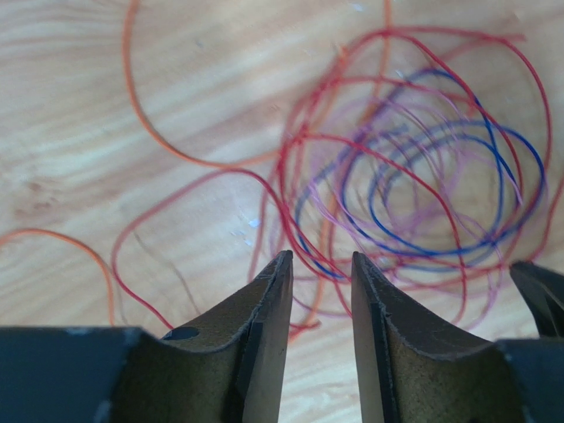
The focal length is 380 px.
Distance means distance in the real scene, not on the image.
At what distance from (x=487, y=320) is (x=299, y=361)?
0.126 m

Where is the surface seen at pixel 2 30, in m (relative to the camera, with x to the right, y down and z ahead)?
(-0.141, -0.092, 0.211)

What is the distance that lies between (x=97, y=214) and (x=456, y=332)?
0.703ft

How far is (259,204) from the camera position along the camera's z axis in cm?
22.5

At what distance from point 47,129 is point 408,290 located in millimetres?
227

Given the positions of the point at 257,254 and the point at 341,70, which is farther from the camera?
the point at 257,254

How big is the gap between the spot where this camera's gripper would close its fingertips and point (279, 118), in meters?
0.097

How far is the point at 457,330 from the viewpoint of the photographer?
0.075 m

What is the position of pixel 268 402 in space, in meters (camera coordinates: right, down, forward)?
(-0.003, 0.042, 0.084)

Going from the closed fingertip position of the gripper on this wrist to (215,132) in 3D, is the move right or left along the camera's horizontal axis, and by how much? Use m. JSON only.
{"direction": "left", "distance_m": 0.052}

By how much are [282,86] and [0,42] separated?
0.146 metres

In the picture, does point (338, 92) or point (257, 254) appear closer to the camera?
point (338, 92)

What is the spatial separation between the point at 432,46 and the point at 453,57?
0.013 meters

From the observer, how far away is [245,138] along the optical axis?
0.708 feet

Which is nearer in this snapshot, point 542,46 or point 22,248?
point 542,46

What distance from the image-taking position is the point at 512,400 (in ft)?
0.093

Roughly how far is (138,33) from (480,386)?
0.224 m

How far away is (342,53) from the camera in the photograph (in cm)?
20.1

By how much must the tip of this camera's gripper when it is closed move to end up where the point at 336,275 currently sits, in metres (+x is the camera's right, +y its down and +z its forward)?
(0.018, 0.019, 0.084)

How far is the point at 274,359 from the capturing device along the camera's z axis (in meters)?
0.093

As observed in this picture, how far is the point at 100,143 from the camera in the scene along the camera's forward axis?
0.222 m

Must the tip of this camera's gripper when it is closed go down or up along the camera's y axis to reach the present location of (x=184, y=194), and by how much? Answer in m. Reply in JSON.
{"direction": "up", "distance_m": 0.030}

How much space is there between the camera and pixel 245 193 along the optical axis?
223 mm

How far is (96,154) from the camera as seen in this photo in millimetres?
223

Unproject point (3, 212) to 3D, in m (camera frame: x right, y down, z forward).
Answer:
(-0.159, 0.001, 0.236)
